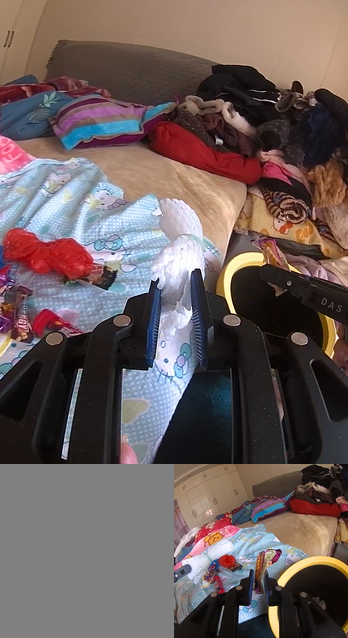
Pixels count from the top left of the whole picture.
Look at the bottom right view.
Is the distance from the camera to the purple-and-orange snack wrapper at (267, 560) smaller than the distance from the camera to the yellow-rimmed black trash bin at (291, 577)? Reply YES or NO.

YES

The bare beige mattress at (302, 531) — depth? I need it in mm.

That's 411 millimeters.

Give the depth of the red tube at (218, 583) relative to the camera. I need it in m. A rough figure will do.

About 0.25 meters from the camera.

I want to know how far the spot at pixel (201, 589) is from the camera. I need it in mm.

Maybe 275 millimeters.

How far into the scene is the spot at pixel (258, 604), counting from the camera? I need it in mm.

Estimated at 210 millimeters.

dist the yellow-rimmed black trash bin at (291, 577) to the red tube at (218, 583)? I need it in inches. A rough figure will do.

Roughly 10 inches in a straight line.

